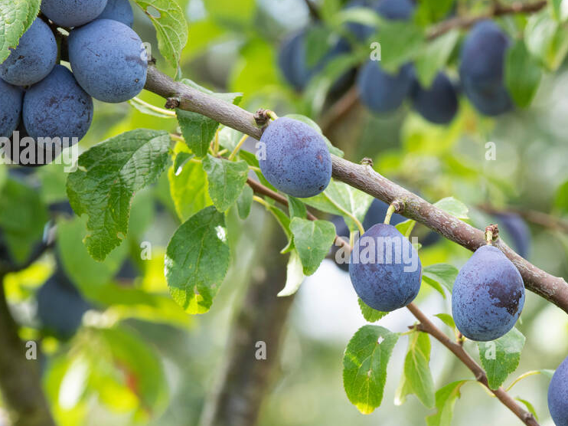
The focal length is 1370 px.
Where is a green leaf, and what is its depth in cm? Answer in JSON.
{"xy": [115, 183], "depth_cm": 58.3}
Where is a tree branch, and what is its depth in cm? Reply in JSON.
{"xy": [540, 282], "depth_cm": 54.7}
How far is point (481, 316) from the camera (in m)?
0.530
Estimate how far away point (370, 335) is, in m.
0.599
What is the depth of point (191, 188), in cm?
63.8
